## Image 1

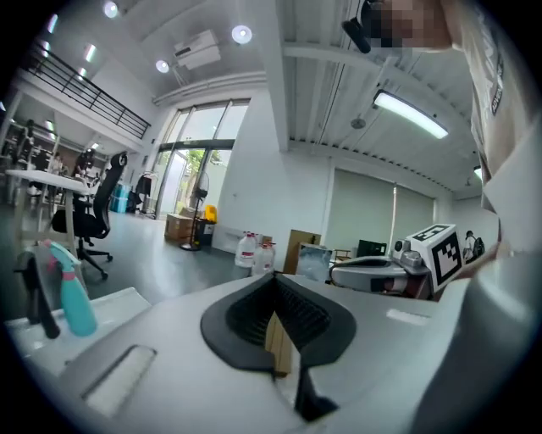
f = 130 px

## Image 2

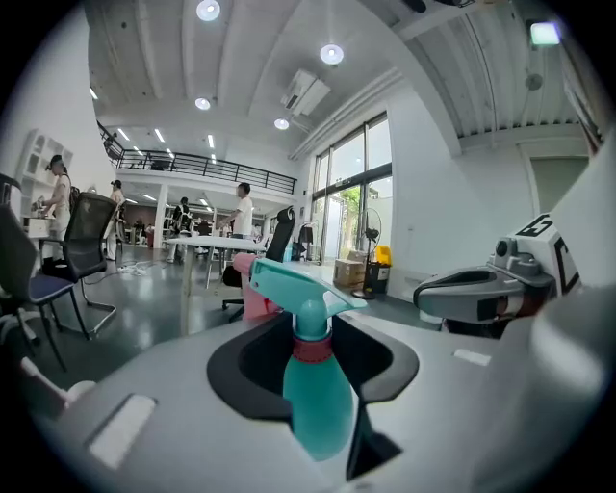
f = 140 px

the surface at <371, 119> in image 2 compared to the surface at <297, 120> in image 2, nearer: the surface at <371, 119> in image 2
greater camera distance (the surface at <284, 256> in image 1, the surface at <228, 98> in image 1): the surface at <228, 98> in image 1
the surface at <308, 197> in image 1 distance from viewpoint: 2.54 m
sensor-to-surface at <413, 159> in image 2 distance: 2.13 m
